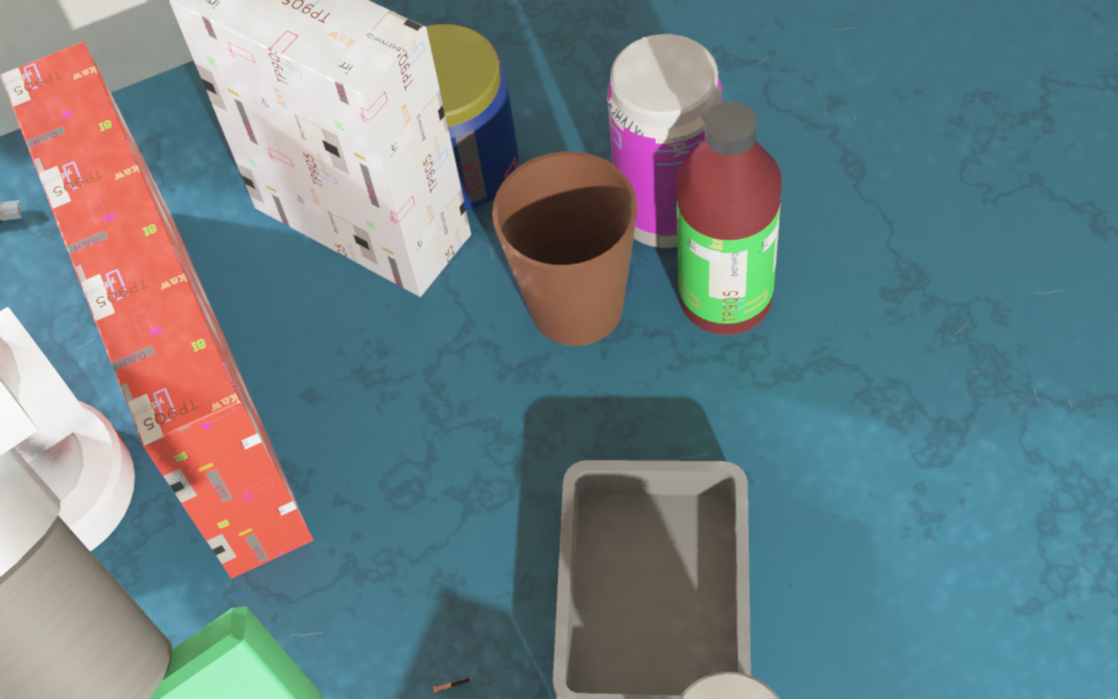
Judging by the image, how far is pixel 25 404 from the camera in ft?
2.92

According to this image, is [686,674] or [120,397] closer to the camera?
[686,674]

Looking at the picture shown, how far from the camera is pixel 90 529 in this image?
97.7 centimetres

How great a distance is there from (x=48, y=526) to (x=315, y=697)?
0.12 metres

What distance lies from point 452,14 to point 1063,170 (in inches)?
18.79

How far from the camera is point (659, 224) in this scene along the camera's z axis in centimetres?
105.3

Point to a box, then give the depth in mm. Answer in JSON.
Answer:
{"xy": [154, 314], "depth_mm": 864}

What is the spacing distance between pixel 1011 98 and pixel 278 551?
0.61m

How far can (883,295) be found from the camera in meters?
1.05

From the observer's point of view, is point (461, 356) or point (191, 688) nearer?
point (191, 688)

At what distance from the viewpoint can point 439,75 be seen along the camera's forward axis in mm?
1038

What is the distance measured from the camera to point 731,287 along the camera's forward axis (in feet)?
3.26

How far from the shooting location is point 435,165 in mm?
1008

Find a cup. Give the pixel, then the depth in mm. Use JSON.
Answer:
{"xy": [569, 230], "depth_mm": 1044}

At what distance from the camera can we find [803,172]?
110.8 centimetres

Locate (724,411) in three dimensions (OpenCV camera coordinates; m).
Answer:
(0.109, 0.040, 1.013)

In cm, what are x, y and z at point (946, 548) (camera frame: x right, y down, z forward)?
(23.9, 12.3, 95.3)

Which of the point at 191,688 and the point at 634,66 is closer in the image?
the point at 191,688

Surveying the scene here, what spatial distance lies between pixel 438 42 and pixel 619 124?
155 mm
